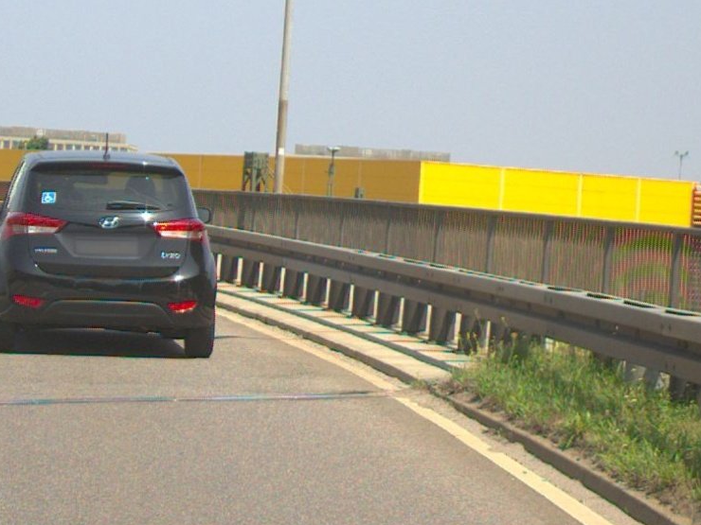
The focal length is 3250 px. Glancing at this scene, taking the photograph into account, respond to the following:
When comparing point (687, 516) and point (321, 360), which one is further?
point (321, 360)

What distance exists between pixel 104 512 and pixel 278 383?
8573 mm

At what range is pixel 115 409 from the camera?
2006 centimetres

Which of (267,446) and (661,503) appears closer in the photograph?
(661,503)

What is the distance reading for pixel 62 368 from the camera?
23.7m

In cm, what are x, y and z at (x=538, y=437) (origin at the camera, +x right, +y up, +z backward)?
(104, -96, -1815)

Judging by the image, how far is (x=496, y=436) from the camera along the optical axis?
61.9 feet

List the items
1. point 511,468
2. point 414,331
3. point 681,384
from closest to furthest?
point 511,468 < point 681,384 < point 414,331

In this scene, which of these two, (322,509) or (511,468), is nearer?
(322,509)

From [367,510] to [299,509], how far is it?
0.33 meters

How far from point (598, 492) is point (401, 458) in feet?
6.50

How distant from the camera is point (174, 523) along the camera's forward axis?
545 inches

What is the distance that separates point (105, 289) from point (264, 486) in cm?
873

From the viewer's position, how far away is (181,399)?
21.1 meters

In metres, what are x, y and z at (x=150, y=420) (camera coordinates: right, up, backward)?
(-1.19, -0.93, -19.21)

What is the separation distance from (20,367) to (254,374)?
68.9 inches

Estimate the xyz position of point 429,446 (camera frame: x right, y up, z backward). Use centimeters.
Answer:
(44, -102, -1824)

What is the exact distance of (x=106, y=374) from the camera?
23.3m

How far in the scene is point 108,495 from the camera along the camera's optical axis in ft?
49.0

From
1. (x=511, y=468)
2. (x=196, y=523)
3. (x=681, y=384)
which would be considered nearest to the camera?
(x=196, y=523)

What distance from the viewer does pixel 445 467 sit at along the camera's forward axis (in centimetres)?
1698

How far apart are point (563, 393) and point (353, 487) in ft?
10.6

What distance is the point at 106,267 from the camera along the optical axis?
2419 cm
